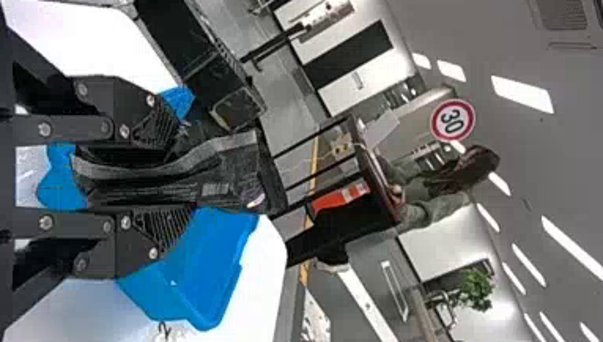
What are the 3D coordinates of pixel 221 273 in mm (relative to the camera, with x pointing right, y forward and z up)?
(-100, 424, -128)

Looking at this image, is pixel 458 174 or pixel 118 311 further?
pixel 458 174

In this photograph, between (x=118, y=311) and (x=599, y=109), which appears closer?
(x=118, y=311)

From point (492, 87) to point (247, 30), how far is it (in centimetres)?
325.5

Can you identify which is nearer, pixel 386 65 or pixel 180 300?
pixel 180 300

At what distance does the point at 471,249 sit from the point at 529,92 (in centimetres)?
405.0

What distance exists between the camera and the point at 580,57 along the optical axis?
267.7 cm

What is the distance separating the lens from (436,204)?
6.229 feet

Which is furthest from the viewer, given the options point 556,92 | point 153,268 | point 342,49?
point 342,49

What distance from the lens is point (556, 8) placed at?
2.486 metres

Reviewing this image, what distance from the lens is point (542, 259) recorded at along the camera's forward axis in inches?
194.88

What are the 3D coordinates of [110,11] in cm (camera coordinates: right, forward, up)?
(-33.3, 59.4, 27.8)

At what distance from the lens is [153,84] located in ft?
1.997

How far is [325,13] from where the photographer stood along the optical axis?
5926 mm

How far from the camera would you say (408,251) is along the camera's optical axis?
6830 millimetres

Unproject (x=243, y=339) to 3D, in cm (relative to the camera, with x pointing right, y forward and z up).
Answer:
(-8.6, 49.9, -24.9)

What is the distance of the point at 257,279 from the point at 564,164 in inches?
161.21

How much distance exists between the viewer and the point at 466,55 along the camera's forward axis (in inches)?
173.78

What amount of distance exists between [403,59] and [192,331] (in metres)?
6.414

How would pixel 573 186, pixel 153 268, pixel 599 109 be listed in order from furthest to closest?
pixel 573 186 → pixel 599 109 → pixel 153 268

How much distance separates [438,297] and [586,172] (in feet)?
13.317

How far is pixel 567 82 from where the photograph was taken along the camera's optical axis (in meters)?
2.943

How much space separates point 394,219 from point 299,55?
4.965 metres
